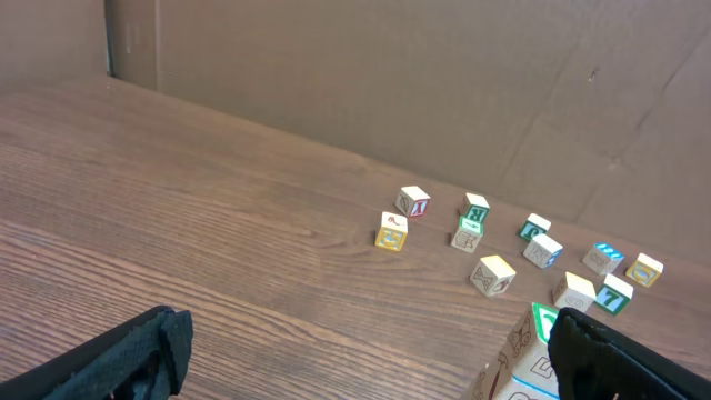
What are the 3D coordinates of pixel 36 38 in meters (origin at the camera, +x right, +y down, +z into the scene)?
(-0.484, -0.244, 0.539)

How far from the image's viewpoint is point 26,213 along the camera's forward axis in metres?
0.319

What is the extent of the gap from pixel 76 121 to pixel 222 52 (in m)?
0.248

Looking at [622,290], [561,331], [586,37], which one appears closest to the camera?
[561,331]

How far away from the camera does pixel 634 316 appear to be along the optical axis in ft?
1.406

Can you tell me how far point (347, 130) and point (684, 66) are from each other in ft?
1.589

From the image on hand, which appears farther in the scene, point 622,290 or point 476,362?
point 622,290

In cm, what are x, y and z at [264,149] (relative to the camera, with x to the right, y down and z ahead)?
(-14.1, -7.8, 55.2)

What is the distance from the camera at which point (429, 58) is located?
54.2 centimetres

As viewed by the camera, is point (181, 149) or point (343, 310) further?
point (181, 149)

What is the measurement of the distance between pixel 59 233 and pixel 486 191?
580 mm

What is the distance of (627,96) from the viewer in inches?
20.06

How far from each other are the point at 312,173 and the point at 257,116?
0.684ft

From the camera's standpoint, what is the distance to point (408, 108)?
586mm

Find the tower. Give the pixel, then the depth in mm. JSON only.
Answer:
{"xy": [520, 355], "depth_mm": 193}

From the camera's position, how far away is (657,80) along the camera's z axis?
0.494m

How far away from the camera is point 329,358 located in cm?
27.6

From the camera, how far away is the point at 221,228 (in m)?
0.371
